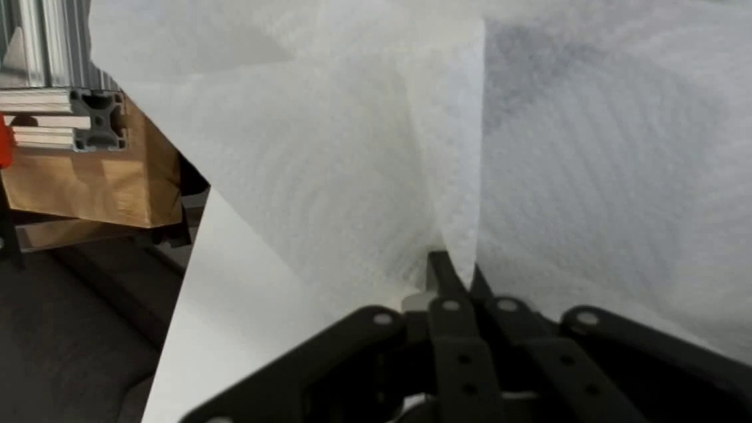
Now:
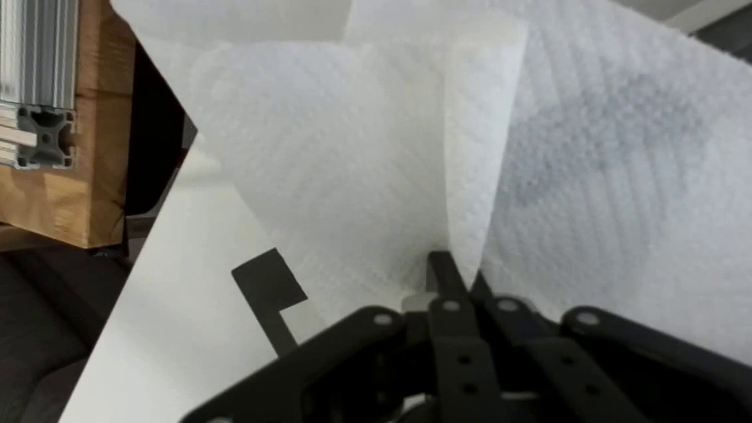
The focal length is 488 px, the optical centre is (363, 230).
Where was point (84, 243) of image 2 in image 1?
[146, 222]
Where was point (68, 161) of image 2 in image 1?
[122, 143]
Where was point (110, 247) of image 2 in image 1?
[171, 230]
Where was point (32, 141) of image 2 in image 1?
[86, 125]
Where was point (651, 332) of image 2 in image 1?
on the gripper
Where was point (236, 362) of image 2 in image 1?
[308, 318]
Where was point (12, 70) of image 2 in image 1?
[59, 57]
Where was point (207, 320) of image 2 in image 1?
[274, 279]
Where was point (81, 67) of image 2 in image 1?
hidden
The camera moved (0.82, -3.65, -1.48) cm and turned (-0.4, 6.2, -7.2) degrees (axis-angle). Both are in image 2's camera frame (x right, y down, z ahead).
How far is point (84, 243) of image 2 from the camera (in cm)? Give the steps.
Match in image 1: (146, 222)
Lens distortion: small
Without the rotation = (146, 222) rotated by (0.4, -6.2, 7.2) degrees = (82, 186)
Disparity in y = 186 - 243 = -57 px
Pixels from centre = 186 - 230 = -44 px
Depth = (focal length × move down - pixels from centre × move ahead) / disparity = (488 × (-3.65) - (-44) × (-1.48)) / (-57) = (-1781.2 - 65.12) / (-57) = -1846.32 / (-57) = 32.4 cm
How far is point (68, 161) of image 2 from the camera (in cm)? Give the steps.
Match in image 1: (122, 143)
Lens distortion: small
Without the rotation = (122, 143) rotated by (0.4, -6.2, 7.2) degrees = (66, 99)
Disparity in y = 99 - 161 = -62 px
Pixels from centre = 99 - 230 = -131 px
Depth = (focal length × move down - pixels from centre × move ahead) / disparity = (488 × (-3.65) - (-131) × (-1.48)) / (-62) = (-1781.2 - 193.88) / (-62) = -1975.08 / (-62) = 31.9 cm
